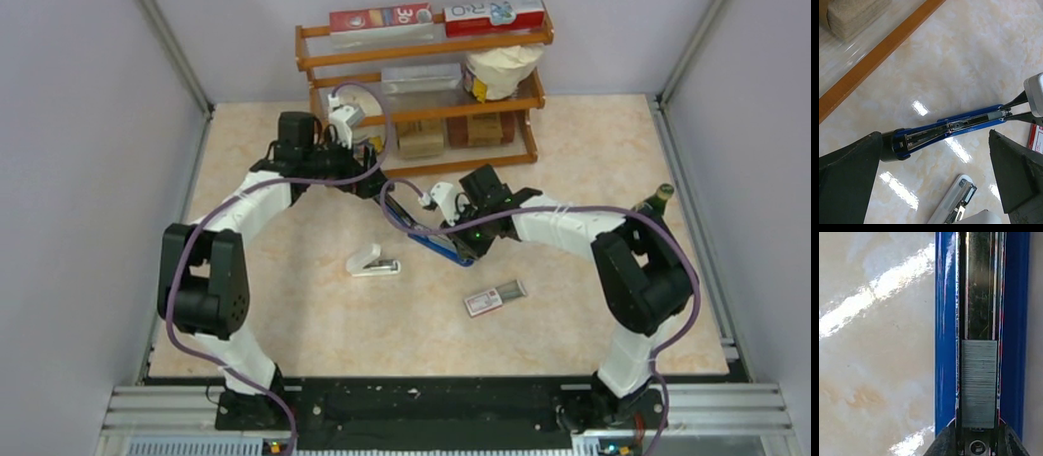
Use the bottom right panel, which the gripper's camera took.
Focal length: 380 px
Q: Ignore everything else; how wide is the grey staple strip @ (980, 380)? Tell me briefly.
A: 0.5 inches wide.
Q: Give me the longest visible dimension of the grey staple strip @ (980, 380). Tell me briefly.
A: It's 1.3 inches long.
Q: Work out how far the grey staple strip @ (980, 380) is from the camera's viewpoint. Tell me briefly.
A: The depth is 5.3 inches.
